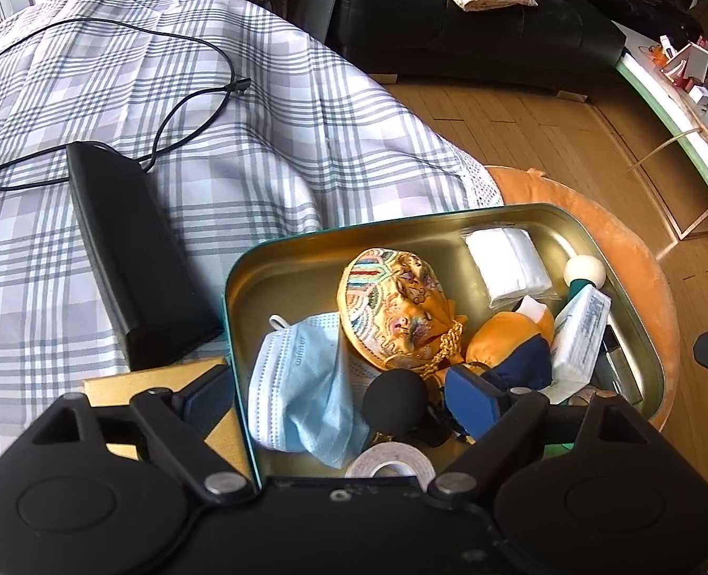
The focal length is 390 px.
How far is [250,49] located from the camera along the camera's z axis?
0.42 m

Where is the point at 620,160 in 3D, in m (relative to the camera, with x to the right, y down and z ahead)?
(0.915, -0.424, 1.065)

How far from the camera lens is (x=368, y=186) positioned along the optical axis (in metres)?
0.36

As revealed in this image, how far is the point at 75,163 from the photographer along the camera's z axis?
0.21 metres

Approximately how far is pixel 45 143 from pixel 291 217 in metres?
0.28

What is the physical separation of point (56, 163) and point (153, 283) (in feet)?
0.73

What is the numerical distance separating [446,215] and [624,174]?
3.788 ft

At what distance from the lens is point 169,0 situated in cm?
45.9

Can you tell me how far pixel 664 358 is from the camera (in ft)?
0.89

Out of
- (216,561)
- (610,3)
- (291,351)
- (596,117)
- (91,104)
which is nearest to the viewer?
(216,561)

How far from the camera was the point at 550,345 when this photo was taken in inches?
9.31

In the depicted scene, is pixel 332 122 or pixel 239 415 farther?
pixel 332 122

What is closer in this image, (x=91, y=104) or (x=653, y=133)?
(x=91, y=104)

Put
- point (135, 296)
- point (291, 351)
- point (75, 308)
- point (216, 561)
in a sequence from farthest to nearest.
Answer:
point (75, 308)
point (291, 351)
point (135, 296)
point (216, 561)

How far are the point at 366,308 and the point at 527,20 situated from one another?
1.07m

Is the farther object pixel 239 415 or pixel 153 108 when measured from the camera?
pixel 153 108

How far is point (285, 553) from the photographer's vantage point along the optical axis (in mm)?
47

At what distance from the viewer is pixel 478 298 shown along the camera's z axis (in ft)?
0.94

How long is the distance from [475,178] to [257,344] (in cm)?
24.5

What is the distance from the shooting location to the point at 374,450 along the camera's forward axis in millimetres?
203

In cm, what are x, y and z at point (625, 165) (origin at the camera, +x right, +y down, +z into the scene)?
(93.0, -40.5, 106.0)

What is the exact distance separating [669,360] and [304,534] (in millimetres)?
373

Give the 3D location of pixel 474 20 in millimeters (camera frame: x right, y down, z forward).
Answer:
(317, -683, 810)
